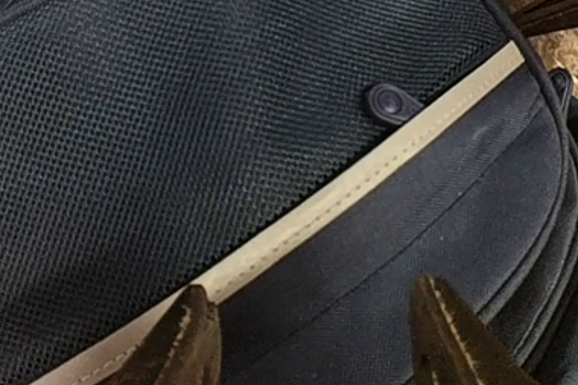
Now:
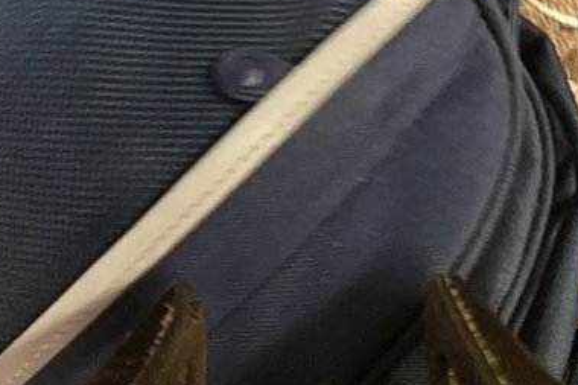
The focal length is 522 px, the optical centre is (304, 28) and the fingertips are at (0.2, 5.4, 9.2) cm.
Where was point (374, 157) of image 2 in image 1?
[470, 179]
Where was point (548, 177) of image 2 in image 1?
out of view
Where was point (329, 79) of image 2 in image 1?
[447, 118]
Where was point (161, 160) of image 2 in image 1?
[320, 158]
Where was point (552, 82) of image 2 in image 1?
out of view
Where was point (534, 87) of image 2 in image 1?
[576, 147]
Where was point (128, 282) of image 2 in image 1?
[285, 250]
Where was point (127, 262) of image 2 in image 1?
[289, 233]
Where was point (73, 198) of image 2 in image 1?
[246, 175]
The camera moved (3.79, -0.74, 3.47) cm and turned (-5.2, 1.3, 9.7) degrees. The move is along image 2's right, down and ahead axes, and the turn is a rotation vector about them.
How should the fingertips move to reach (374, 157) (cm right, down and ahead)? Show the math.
Match in image 1: (470, 179)
Lens distortion: too large to triangulate
Depth by eye ≈ 11.8 cm
Right of the camera = (x - centre x) × depth / focal length = (374 - 304) × 11.8 / 522 = 1.6 cm
Down from the camera = (y - centre y) × depth / focal length = (157 - 28) × 11.8 / 522 = 2.9 cm
From the fingertips = (right, down, depth) - fingertips = (1.6, 2.9, 11.8) - (0.2, 5.4, 9.2) = (1.4, -2.5, 2.6) cm
Between the fingers? no
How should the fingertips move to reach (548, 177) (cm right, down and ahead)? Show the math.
Match in image 1: out of view, so can't triangulate
Depth by eye ≈ 13.0 cm
Right of the camera ≈ 6.8 cm
Down from the camera ≈ 4.1 cm
From the fingertips = (right, down, depth) - fingertips = (6.8, 4.1, 13.0) - (0.2, 5.4, 9.2) = (6.6, -1.3, 3.8) cm
Between the fingers? no
